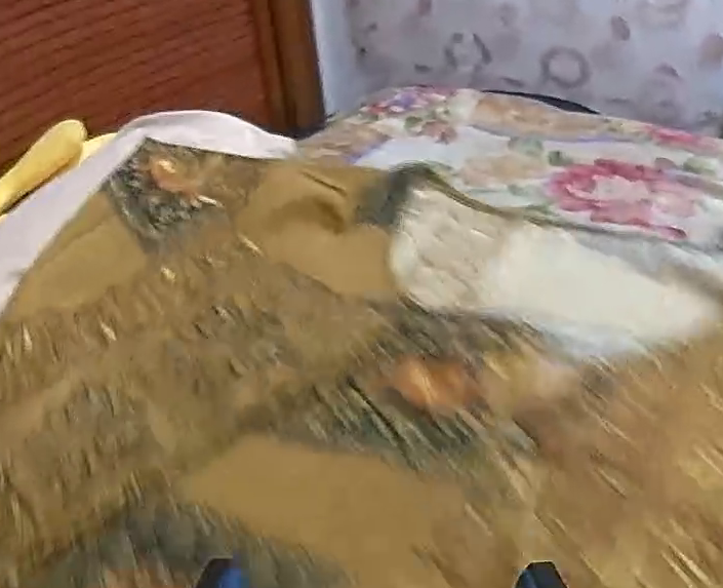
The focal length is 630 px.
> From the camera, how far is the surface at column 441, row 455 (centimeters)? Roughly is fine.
20 centimeters
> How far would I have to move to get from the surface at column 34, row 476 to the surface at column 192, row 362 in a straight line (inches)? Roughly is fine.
3 inches
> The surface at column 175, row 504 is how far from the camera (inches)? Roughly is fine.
8 inches
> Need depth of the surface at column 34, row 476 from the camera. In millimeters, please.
209 millimeters
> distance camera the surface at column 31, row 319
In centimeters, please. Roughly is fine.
28 centimeters
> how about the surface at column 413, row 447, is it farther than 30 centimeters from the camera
no
